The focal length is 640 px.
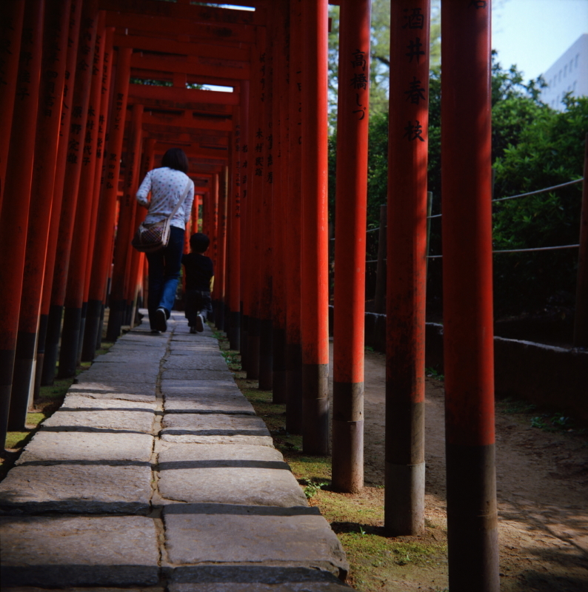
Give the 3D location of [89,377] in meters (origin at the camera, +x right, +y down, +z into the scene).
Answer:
(-1.35, 0.54, 4.21)

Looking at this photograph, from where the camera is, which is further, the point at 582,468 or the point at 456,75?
the point at 582,468

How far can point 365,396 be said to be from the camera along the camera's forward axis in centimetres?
512

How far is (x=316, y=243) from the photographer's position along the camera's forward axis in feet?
10.0

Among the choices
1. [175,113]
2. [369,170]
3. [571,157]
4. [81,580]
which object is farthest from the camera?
[369,170]

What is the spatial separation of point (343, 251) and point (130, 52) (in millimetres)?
5342

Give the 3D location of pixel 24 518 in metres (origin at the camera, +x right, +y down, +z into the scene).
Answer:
(-0.78, 0.65, 1.86)

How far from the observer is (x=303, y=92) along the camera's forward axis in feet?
10.4

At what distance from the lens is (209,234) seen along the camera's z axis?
14820mm

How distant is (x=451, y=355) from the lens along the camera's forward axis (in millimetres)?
1664

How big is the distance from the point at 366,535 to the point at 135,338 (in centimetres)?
492

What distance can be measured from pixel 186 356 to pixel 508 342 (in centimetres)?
273

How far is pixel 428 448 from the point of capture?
3.74 metres

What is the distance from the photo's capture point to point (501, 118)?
11.7 metres

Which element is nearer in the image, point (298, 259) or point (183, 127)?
point (298, 259)

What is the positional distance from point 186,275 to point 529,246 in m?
4.20

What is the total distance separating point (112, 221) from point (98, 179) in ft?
1.61

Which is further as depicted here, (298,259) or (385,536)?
(298,259)

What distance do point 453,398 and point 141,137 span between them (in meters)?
9.25

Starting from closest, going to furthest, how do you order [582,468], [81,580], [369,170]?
[81,580]
[582,468]
[369,170]

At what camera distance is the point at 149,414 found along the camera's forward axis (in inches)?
133

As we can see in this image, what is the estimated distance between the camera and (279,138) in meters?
4.22

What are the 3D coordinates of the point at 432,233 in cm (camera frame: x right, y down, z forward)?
(226, -102, 1038)
